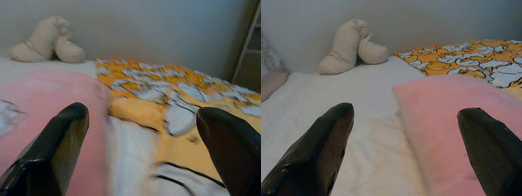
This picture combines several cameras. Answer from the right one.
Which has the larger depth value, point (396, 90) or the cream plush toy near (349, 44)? The cream plush toy near (349, 44).
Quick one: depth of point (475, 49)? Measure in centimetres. 109 centimetres.
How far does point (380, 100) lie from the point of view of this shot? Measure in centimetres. 63 centimetres.
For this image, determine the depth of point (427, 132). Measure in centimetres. 26 centimetres.
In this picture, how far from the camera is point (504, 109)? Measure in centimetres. 27 centimetres.
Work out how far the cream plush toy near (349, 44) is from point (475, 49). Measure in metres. 0.81 metres.
